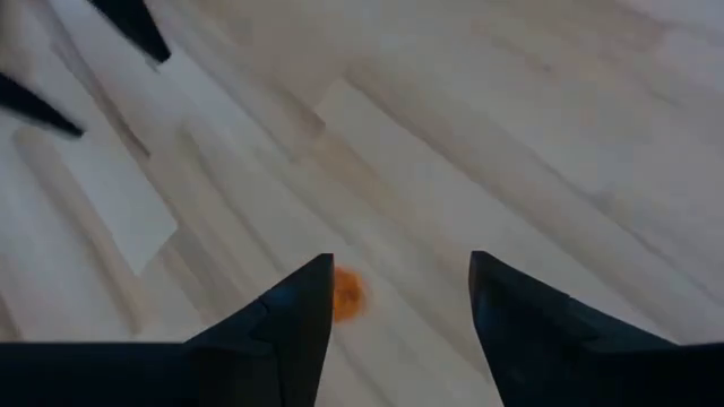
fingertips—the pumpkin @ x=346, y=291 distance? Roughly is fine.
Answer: 7 centimetres.
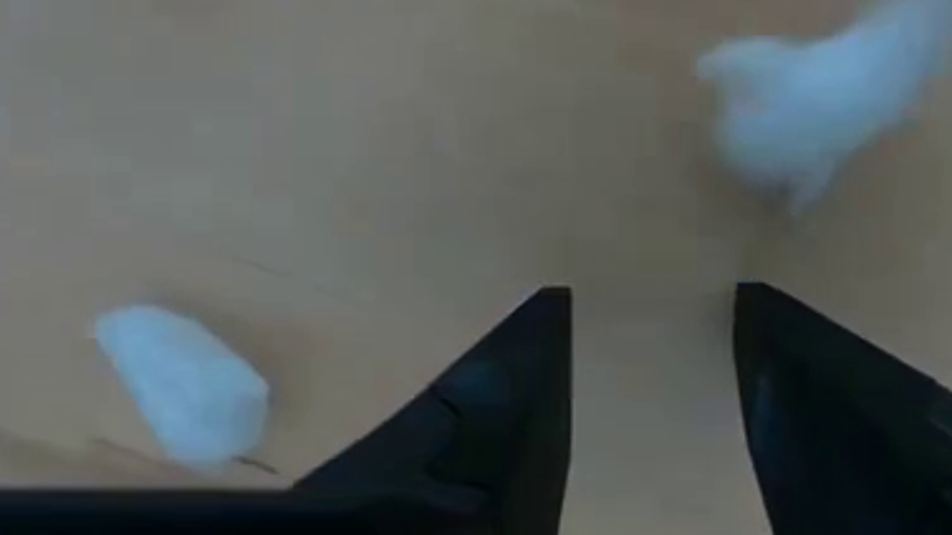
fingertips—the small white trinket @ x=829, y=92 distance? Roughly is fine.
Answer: 4 centimetres.
